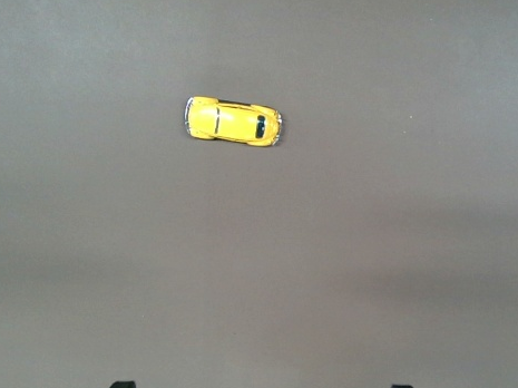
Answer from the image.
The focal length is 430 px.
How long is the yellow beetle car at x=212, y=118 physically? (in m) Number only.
0.114
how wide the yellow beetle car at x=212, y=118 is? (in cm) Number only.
4.5
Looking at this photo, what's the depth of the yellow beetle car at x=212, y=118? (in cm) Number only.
49.3
